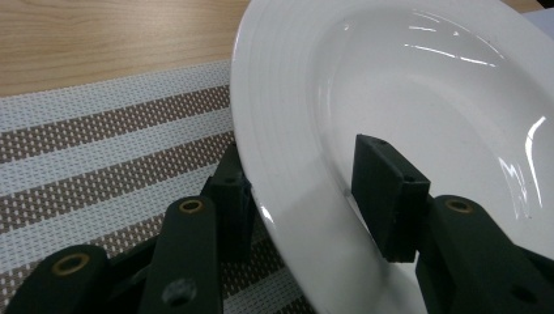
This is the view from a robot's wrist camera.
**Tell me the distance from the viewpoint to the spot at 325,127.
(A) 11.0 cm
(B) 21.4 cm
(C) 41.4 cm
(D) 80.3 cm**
A

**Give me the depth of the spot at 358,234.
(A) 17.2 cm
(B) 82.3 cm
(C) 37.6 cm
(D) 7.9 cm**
D

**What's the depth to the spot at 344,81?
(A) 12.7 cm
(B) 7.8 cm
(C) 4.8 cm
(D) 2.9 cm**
A

